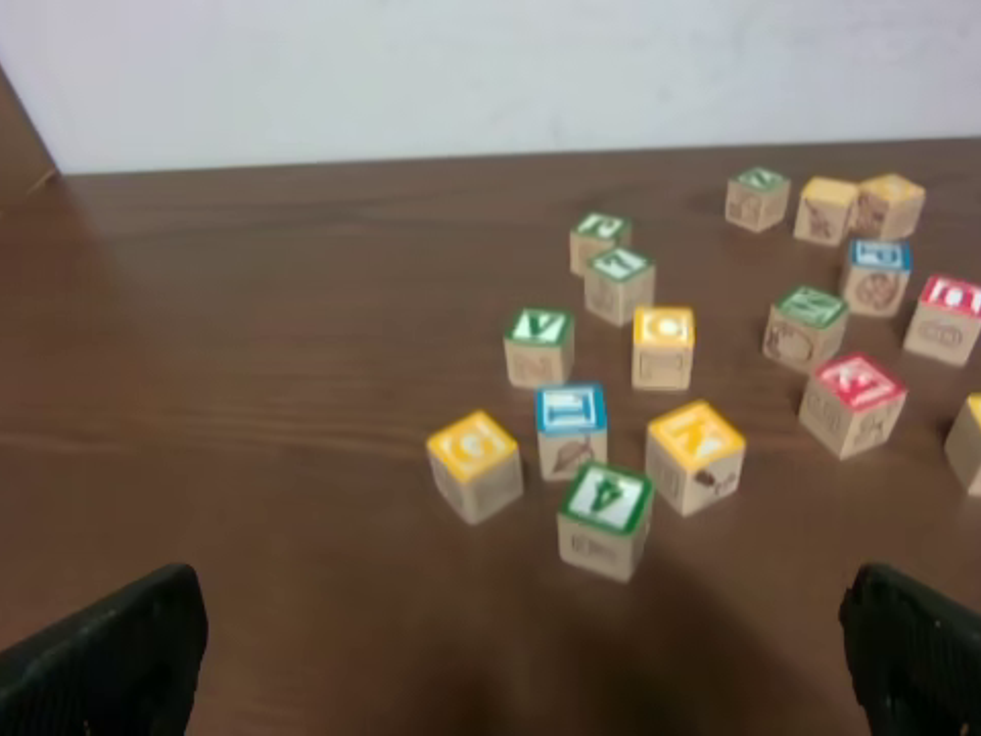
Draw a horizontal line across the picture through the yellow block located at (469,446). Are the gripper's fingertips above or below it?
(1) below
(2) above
(1) below

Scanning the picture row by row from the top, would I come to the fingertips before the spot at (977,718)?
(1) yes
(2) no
(1) yes

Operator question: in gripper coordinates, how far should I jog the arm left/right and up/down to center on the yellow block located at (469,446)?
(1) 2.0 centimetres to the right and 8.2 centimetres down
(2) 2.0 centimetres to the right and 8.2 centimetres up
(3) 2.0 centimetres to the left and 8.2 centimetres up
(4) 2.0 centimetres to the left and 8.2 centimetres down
(4) 2.0 centimetres to the left and 8.2 centimetres down

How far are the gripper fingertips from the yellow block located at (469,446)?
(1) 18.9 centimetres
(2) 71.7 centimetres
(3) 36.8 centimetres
(1) 18.9 centimetres

